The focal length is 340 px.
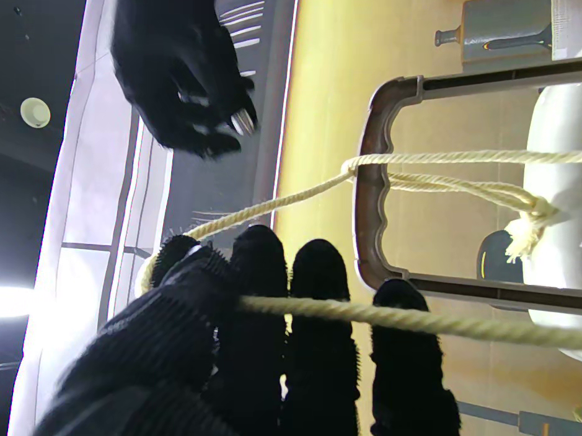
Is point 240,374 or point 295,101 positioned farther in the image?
point 295,101

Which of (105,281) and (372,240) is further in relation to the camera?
(105,281)

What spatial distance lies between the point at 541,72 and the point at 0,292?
1798mm

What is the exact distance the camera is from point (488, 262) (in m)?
0.39

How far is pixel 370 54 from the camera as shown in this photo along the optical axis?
0.48 meters

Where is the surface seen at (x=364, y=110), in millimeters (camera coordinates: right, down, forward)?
(94, -140, 471)

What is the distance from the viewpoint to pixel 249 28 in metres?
0.54

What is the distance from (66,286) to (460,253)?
0.63 metres

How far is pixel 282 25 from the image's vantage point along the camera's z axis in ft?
1.72

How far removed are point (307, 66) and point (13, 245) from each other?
5.951ft

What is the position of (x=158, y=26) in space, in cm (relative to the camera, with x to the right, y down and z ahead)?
(-8.4, -12.1, 21.0)

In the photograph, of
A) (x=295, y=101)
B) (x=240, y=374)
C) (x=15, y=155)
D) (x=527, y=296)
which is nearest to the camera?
(x=240, y=374)

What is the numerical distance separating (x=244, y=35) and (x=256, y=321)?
55.2cm

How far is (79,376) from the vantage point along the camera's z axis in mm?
55

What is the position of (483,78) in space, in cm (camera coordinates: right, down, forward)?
(9.7, -7.1, 19.2)

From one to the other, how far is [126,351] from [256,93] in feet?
1.66

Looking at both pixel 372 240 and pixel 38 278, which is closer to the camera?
pixel 372 240

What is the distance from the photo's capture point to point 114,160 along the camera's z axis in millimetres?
597

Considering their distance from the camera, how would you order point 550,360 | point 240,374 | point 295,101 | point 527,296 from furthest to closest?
1. point 295,101
2. point 550,360
3. point 527,296
4. point 240,374

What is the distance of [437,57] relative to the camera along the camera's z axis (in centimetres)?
46.5

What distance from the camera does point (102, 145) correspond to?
616 mm

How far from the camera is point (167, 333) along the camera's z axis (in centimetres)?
6.5

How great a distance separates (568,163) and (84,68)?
80.9cm
